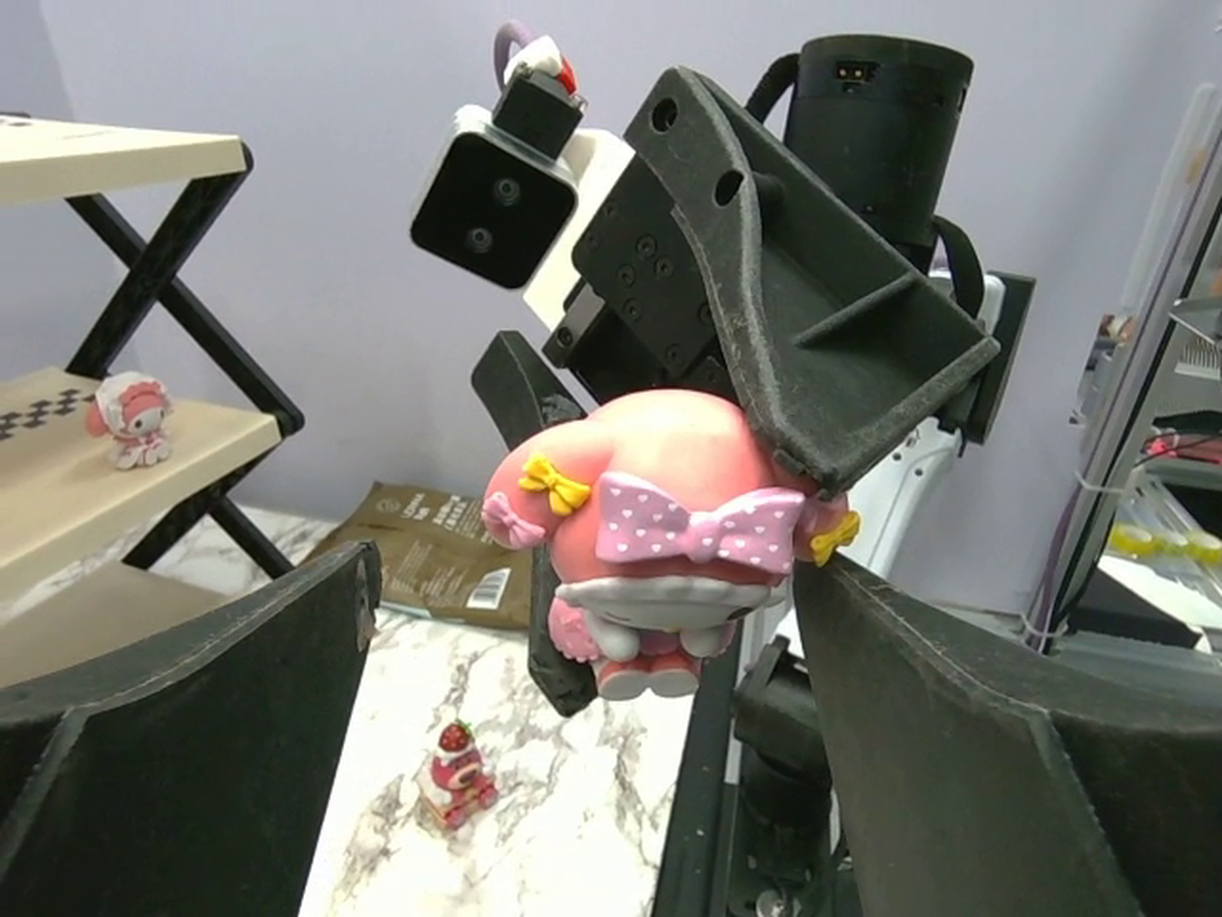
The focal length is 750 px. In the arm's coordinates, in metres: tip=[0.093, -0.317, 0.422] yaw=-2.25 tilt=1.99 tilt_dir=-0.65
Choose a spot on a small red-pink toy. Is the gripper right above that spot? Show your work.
Small red-pink toy: pixel (453, 774)
Spot straight below the gripper: below the picture
Gap right in the picture ≈ -0.092 m
Gap up in the picture ≈ 0.251 m
Picture right, in the arm's axes = (cos(yaw), sin(yaw)) = (cos(-2.25), sin(-2.25)) = (-0.628, -0.778)
Picture up, in the arm's axes = (-sin(yaw), cos(yaw)) = (0.778, -0.628)
Move = gap right × picture right + gap up × picture up = -0.092 × (-0.628, -0.778) + 0.251 × (0.778, -0.628) = (0.253, -0.086) m
New position = tip + move = (0.093, -0.317) + (0.253, -0.086) = (0.346, -0.403) m
Length of the move = √(0.253² + (-0.086)²) = 0.267 m
Lined up (within 0.02 m)? 0.267 ≥ 0.02, so no
